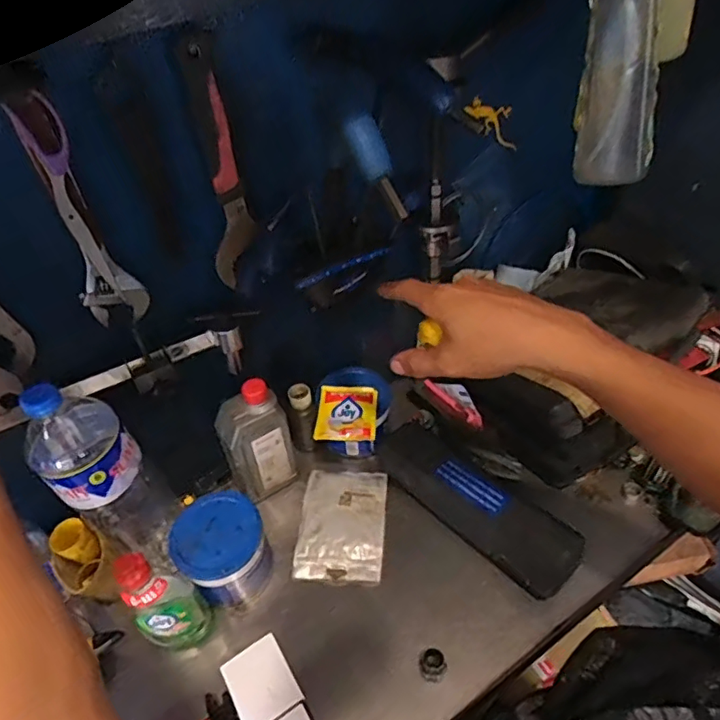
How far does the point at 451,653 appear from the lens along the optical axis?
0.577 metres

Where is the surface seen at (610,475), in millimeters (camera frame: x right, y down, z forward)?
(335, 154, 718)

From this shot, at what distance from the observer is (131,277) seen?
552 mm

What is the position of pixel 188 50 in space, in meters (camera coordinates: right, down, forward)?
(-0.146, -0.265, 0.460)

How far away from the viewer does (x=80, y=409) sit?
0.539m

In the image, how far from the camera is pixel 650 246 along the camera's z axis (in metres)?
0.858

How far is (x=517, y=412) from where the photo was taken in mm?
737

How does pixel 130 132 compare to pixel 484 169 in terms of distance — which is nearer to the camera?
pixel 130 132

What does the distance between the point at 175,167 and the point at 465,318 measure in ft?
1.051

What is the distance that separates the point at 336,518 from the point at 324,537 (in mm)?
29

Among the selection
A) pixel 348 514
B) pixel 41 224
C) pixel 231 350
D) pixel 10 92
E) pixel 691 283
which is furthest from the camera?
pixel 691 283

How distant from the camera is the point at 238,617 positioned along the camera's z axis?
0.644m

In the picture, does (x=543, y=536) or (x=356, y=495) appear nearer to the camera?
(x=543, y=536)

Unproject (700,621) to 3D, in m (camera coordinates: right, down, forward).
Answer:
(0.673, 0.517, 1.063)

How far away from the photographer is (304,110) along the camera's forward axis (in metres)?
0.562

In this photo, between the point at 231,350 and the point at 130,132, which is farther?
the point at 231,350

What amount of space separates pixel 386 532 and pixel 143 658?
0.321 meters

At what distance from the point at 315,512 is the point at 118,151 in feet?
1.556

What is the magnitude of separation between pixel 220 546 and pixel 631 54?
598 mm

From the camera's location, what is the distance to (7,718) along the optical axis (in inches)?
9.60

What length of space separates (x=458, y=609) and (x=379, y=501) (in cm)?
16.8

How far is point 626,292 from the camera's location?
0.789 metres

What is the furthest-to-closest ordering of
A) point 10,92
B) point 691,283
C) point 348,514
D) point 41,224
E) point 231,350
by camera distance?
point 691,283, point 348,514, point 231,350, point 41,224, point 10,92
